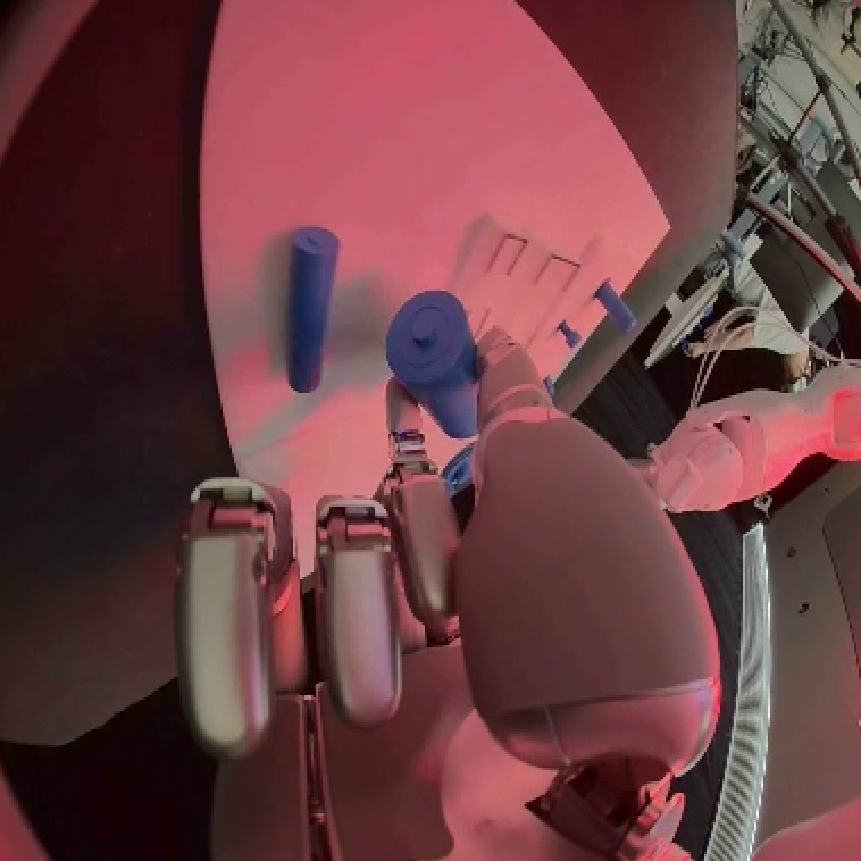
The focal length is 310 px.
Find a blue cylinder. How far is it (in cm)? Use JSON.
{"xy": [314, 251], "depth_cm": 7.2}
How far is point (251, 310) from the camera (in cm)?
8.3
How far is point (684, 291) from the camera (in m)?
1.244
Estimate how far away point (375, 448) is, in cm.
21.3
